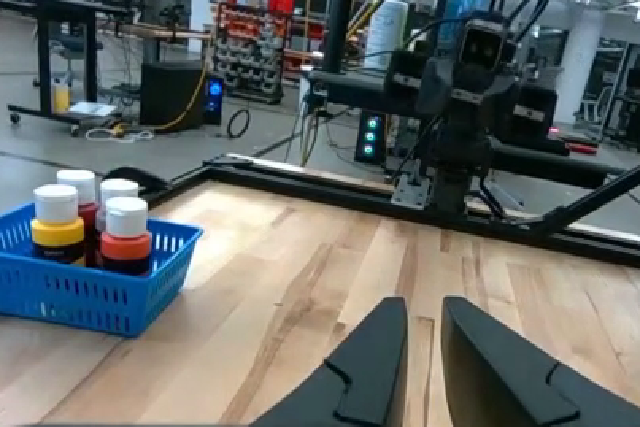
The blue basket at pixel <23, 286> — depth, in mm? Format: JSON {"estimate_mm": 364}
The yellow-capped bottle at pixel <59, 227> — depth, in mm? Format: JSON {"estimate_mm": 366}
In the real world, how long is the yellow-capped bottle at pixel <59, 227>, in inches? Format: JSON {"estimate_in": 2.2}
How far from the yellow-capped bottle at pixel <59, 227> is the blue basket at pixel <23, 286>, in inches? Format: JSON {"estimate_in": 1.9}
